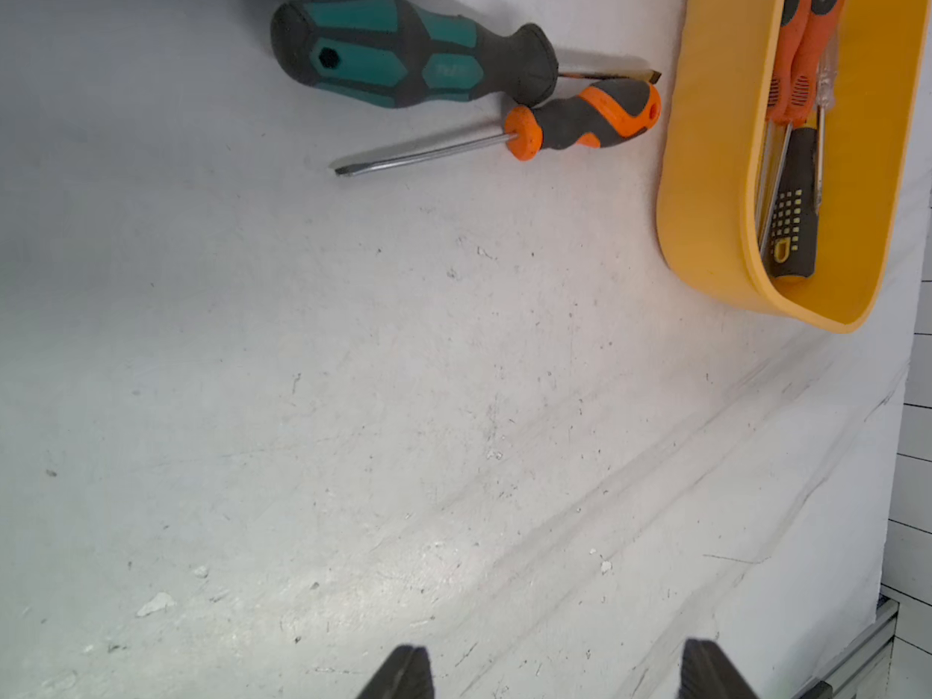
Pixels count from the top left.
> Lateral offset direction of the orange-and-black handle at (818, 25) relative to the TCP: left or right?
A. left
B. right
B
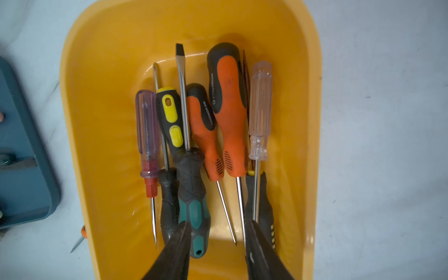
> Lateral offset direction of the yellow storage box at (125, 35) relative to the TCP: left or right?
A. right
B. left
B
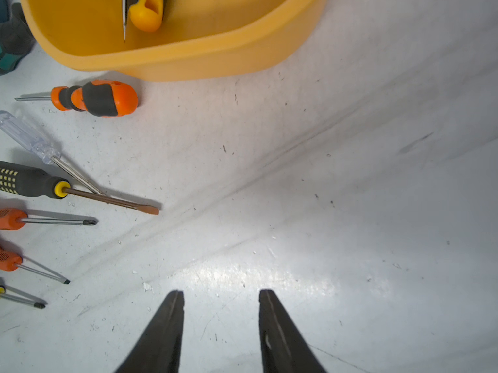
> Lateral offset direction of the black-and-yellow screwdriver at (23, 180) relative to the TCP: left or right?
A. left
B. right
A
